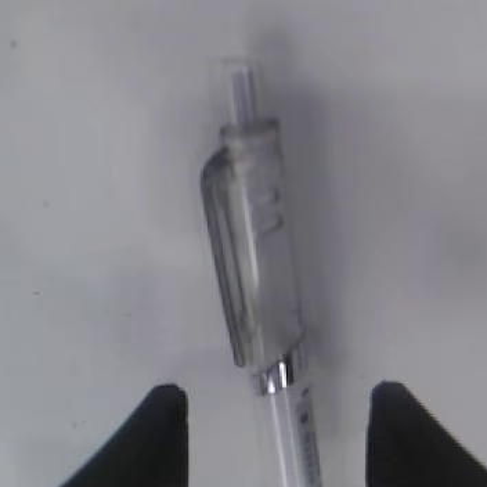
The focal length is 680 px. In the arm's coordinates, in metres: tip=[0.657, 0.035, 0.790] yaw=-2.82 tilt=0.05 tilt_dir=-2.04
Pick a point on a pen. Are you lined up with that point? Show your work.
Pen: pixel (244, 176)
Going straight down, the gripper lands at: (274, 394)
Error right in the picture ~ -0.006 m
Error up in the picture ~ 0.043 m
Picture right, in the arm's axes = (cos(yaw), sin(yaw)) = (cos(-2.82), sin(-2.82)) = (-0.949, -0.316)
Picture up, in the arm's axes = (-sin(yaw), cos(yaw)) = (0.316, -0.949)
Move = error right * picture right + error up * picture up = -0.006 * (-0.949, -0.316) + 0.043 * (0.316, -0.949) = (0.019, -0.039) m
New position = tip + move = (0.657, 0.035) + (0.019, -0.039) = (0.676, -0.004) m
Length of the move = sqrt(0.019**2 + (-0.039)**2) = 0.043 m
Lined up (within 0.02 m)? 0.043 >= 0.02, so no
